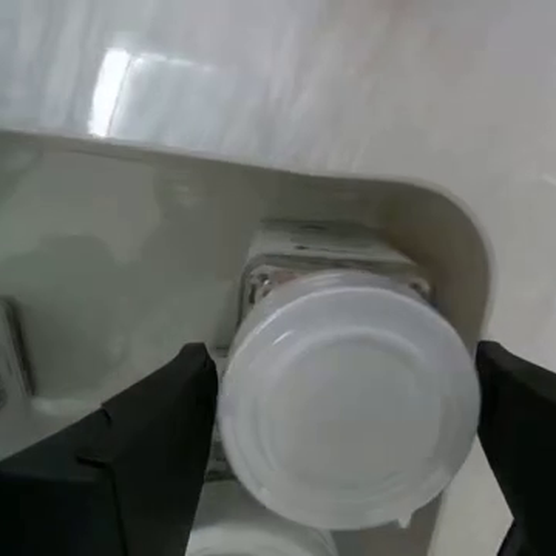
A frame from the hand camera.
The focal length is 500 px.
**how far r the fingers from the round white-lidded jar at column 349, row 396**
0.9 inches

